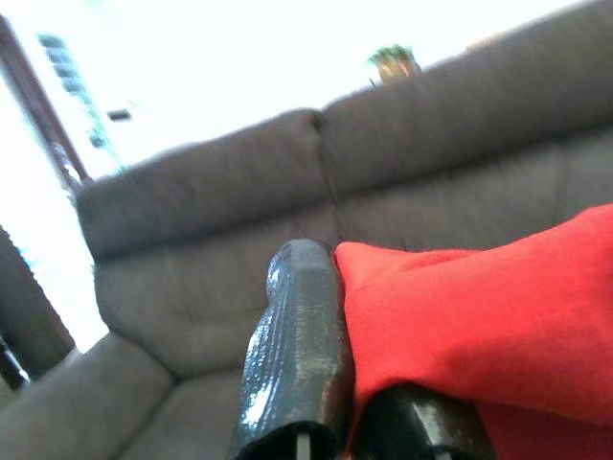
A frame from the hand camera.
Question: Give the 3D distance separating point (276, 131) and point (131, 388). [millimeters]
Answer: 635

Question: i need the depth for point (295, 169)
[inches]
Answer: 31.8

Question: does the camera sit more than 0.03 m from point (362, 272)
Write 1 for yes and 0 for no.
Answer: 1

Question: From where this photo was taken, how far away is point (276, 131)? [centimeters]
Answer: 81.7

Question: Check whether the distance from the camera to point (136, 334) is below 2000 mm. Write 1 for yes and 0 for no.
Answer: 1

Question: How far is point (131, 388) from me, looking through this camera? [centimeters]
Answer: 83.4

